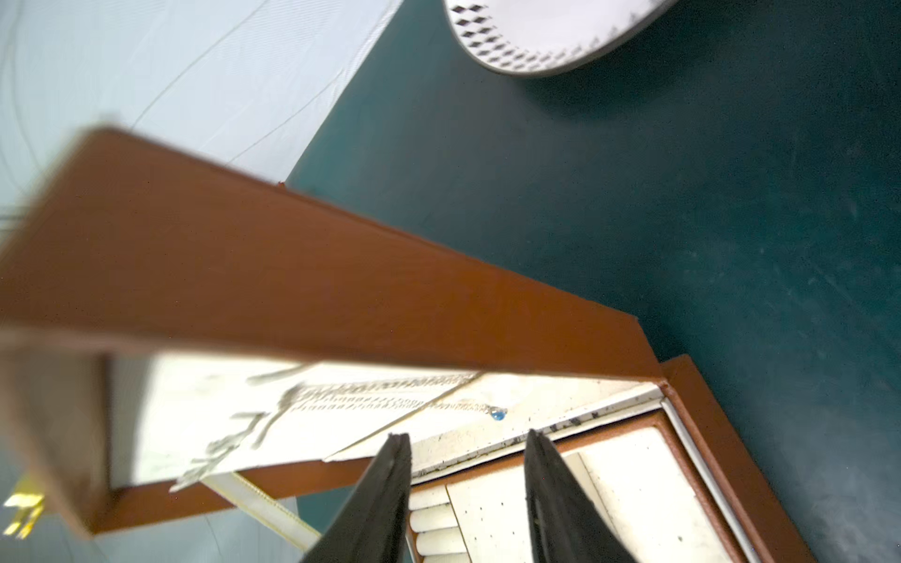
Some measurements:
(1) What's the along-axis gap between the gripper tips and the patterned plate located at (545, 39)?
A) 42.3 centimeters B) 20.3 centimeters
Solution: B
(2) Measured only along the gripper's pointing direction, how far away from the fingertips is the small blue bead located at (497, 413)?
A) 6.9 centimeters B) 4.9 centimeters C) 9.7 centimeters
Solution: A
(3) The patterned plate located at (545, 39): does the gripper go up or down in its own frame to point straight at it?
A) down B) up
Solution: B
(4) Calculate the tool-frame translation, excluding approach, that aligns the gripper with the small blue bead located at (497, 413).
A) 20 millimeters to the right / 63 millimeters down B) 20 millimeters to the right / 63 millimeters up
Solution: A
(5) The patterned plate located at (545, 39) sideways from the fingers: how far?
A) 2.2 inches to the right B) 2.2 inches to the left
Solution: A
